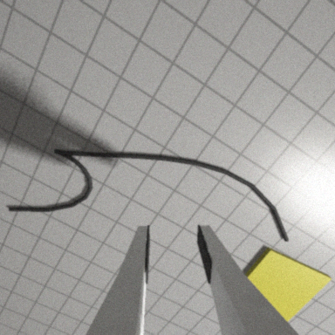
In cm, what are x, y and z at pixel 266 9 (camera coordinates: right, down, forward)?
(7.6, -12.2, 16.6)

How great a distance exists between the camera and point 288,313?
26.6 centimetres

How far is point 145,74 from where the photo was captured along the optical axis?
0.178 m

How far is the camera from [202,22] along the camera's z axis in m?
0.168

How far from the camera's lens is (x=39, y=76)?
6.90 inches

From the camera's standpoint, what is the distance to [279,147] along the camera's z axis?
20.3 centimetres

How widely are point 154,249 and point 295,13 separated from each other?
250 mm

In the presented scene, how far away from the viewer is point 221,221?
22.8 centimetres

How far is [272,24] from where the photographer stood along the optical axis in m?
0.170

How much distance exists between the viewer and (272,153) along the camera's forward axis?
205 mm

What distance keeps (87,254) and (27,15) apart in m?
0.236

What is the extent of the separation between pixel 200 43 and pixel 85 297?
0.309 meters

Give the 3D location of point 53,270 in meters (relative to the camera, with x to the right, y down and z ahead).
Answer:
(-0.138, 0.123, 0.244)

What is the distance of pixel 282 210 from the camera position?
225 mm

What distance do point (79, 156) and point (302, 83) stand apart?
21.0 cm

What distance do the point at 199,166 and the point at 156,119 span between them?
2.34 inches

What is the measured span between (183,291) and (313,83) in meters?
0.257

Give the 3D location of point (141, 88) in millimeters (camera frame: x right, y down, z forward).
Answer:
(-23, -69, 182)
